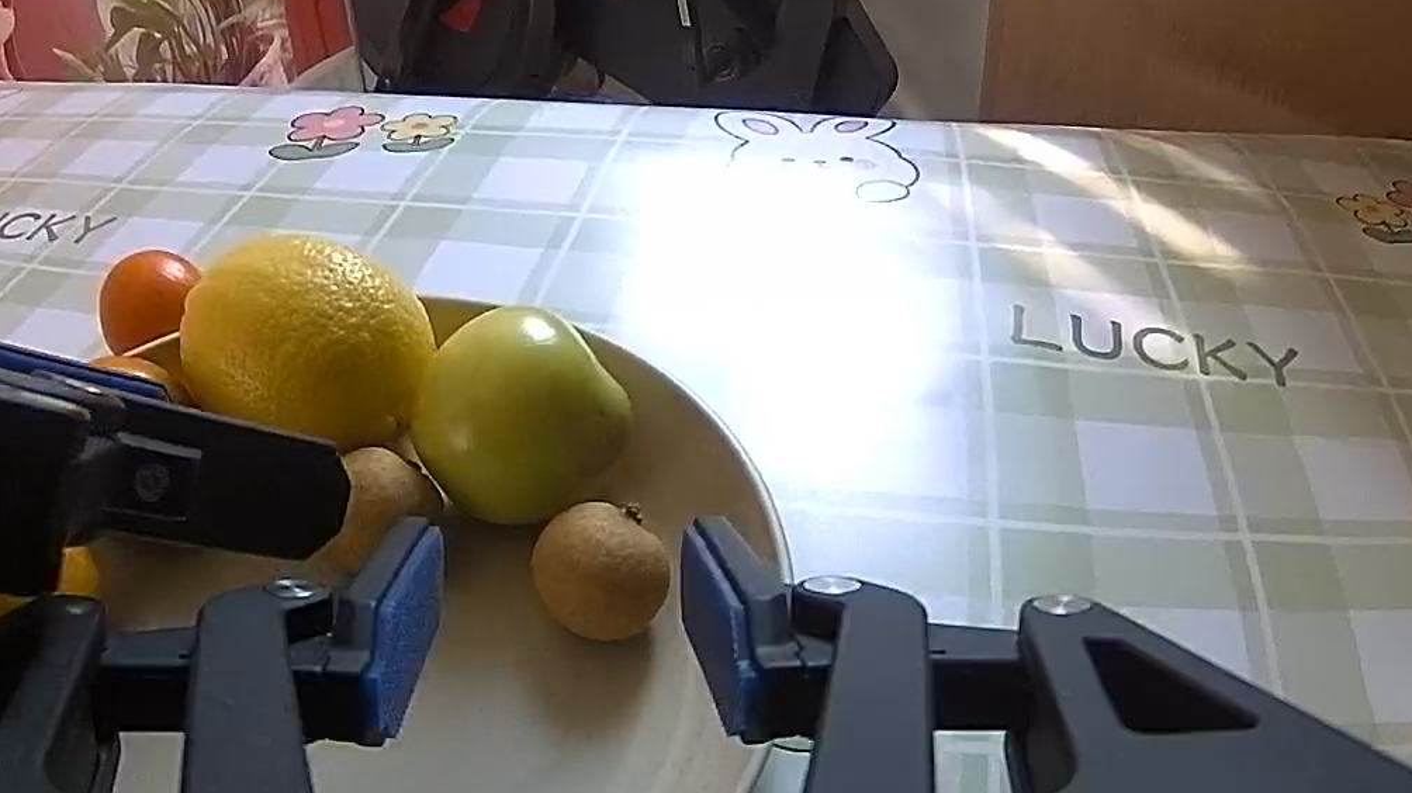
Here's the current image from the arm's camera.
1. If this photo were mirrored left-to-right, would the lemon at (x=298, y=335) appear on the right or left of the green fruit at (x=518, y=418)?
right
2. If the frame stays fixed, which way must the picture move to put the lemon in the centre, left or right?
right
